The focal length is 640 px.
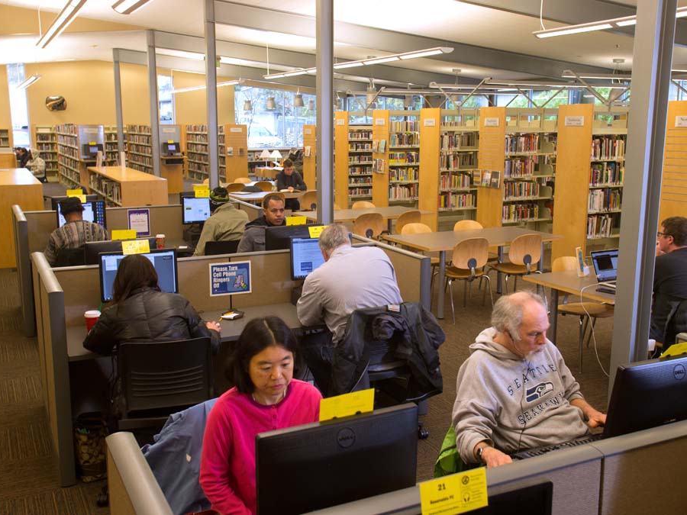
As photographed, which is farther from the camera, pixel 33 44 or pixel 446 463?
pixel 33 44

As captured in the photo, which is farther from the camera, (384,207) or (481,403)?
(384,207)

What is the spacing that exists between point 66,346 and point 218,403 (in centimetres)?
163

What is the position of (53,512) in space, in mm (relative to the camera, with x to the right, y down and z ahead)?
(-1480, 1303, 3260)

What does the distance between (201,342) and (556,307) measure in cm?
313

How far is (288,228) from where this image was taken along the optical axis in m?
5.01

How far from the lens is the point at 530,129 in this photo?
10549 millimetres

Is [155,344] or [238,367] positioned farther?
[155,344]

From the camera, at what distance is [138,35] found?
1347 cm

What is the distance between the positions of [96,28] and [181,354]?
11511 mm

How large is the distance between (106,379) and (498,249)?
4.71 m

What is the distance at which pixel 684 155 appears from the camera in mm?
7396

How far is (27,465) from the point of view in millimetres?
3714

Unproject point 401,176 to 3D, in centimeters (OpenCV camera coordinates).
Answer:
(109, -151, 1203)

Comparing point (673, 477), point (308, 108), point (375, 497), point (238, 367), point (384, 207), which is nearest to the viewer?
point (375, 497)

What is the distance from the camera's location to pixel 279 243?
4.90 m

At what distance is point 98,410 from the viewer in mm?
4093

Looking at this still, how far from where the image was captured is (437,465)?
2.35m

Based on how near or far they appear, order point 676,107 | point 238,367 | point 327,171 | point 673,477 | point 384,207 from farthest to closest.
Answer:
point 384,207, point 676,107, point 327,171, point 238,367, point 673,477

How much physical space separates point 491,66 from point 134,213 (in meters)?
8.47

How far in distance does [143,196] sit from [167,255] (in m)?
5.18

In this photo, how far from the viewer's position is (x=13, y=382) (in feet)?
16.1

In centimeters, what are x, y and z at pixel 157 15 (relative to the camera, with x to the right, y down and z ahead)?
(-334, -434, 1147)
